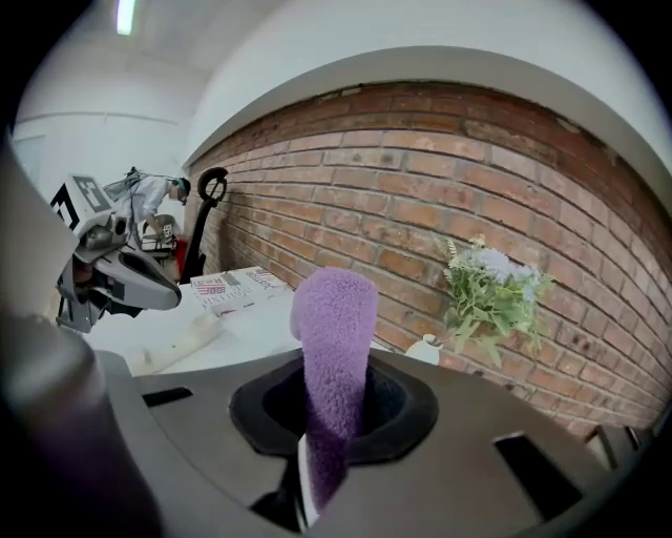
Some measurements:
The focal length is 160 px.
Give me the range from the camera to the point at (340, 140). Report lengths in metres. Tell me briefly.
Around 0.390 m.
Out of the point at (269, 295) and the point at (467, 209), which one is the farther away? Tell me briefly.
That's the point at (269, 295).
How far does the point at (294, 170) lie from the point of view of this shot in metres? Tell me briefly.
Close to 0.495 m.
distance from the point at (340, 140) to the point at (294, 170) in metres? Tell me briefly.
approx 0.194 m
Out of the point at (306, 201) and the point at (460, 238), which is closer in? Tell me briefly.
I'd say the point at (460, 238).
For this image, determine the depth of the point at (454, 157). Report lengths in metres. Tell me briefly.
Looks like 0.254 m.
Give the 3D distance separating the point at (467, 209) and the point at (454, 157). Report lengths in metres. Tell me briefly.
About 0.121 m apart.
